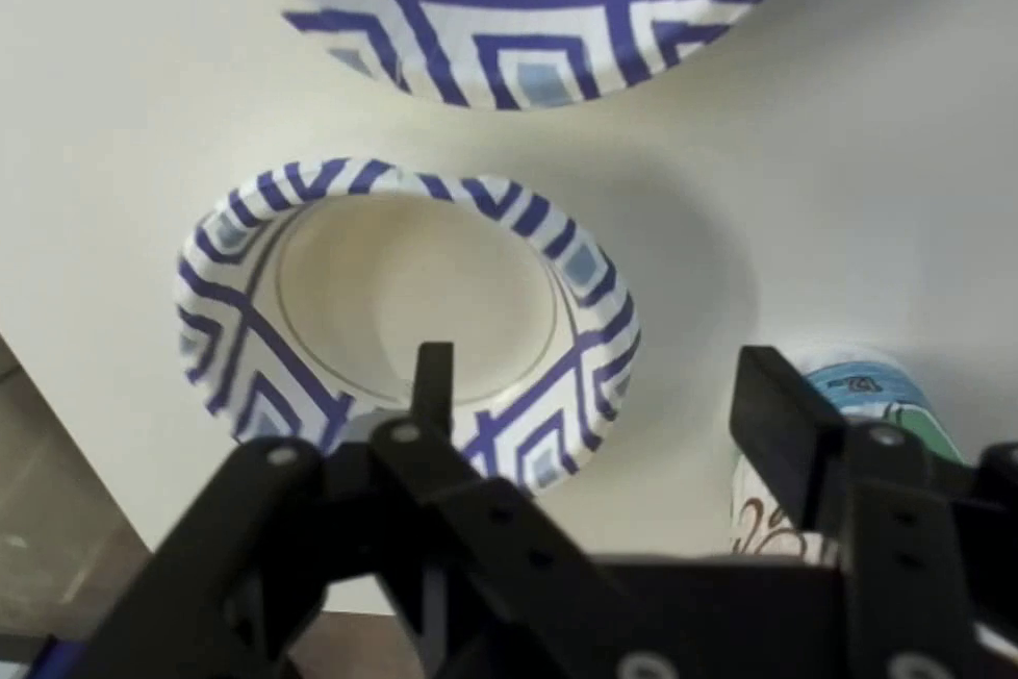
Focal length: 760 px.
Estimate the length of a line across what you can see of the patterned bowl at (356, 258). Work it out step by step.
Physical size ≈ 13.7 cm
Opposite edges: (178, 275), (633, 355)
Size in pixels = √((633 - 178)² + (355 - 275)²) = 462 px
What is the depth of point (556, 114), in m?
0.225
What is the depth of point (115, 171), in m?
0.272
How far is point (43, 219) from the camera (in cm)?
29.4
